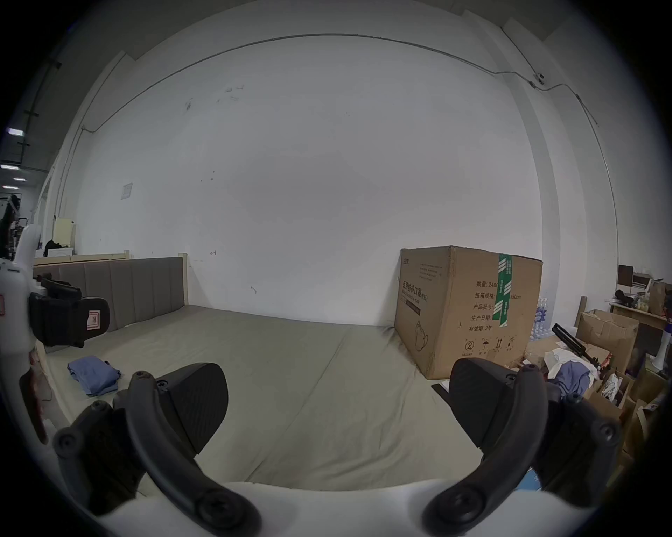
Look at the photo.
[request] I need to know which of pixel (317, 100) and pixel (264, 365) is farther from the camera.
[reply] pixel (317, 100)
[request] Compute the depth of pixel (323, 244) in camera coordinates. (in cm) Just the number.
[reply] 120.8
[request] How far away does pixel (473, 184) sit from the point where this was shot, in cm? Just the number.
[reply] 112.7
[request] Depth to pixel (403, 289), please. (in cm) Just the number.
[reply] 109.8
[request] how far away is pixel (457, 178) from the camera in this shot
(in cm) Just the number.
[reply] 113.1
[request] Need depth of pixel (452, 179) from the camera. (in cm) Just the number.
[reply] 113.5
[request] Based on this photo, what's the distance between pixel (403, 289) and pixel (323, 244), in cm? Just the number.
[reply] 54.4
